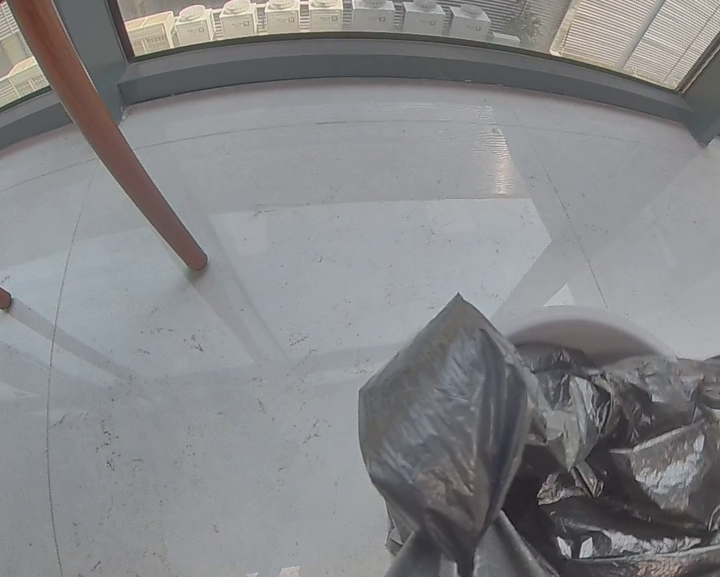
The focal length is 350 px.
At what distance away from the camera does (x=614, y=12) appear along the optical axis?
21.32 inches

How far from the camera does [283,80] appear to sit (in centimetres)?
60.8

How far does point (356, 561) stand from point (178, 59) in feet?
2.611

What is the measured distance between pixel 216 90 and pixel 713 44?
1210 millimetres

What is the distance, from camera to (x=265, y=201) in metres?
0.494

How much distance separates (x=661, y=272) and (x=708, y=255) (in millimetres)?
183

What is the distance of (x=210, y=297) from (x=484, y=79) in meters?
0.618

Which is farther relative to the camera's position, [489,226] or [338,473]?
[489,226]

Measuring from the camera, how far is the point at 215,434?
0.364 meters

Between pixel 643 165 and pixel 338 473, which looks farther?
pixel 643 165

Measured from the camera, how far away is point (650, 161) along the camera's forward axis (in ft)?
1.982

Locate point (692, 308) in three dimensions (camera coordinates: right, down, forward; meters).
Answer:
(0.571, 0.024, 0.444)

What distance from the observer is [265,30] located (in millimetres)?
588

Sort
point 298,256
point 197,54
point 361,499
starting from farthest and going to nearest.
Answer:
point 197,54 → point 298,256 → point 361,499

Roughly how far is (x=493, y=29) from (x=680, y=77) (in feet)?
2.033

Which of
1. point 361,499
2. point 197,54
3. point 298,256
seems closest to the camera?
point 361,499

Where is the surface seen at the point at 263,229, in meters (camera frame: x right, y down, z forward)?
(-0.127, -0.076, 0.473)

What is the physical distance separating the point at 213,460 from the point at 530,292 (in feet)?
1.442

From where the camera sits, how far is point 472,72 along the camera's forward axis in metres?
0.608

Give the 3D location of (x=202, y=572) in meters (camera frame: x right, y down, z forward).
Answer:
(-0.183, 0.284, 0.303)

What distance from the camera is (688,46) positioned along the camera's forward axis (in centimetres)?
57.6

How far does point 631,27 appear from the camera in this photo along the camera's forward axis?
1.850ft

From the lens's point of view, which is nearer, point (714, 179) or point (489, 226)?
point (489, 226)
